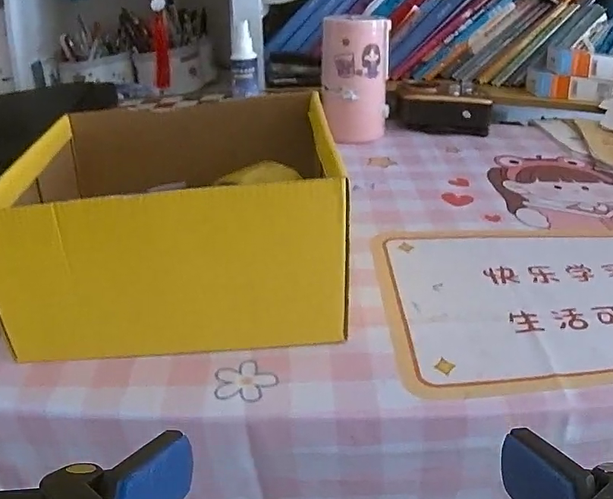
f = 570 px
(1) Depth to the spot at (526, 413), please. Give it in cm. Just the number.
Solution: 31.0
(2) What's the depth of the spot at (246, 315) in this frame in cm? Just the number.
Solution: 35.5
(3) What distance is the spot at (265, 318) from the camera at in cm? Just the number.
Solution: 35.7
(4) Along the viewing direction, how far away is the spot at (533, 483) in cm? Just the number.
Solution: 10.7
